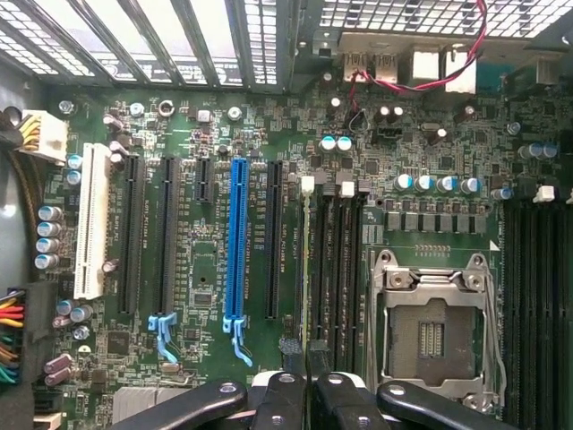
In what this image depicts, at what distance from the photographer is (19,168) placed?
0.191 meters

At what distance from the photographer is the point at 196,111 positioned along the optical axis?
8.30 inches

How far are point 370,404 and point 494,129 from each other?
0.197m

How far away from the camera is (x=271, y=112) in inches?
8.38

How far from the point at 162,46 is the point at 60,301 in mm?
150

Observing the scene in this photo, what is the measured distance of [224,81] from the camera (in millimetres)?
201

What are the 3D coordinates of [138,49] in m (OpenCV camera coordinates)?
(-0.072, -0.083, 0.171)

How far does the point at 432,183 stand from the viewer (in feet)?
0.697

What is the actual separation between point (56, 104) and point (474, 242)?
26.5 cm

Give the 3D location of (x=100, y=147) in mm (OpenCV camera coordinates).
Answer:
(-104, -40, 196)

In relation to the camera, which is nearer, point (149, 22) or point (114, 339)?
point (149, 22)

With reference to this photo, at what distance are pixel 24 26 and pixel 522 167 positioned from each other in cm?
27.2

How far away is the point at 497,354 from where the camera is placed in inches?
7.98

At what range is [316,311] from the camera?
0.672 feet

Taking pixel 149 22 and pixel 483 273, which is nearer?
pixel 149 22

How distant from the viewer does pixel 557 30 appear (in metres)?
0.172

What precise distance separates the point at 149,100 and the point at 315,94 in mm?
100

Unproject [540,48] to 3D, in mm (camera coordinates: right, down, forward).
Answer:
(137, -91, 187)

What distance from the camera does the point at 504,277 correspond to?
212 mm

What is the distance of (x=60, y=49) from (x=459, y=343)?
0.872 feet

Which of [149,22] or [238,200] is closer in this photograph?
[149,22]
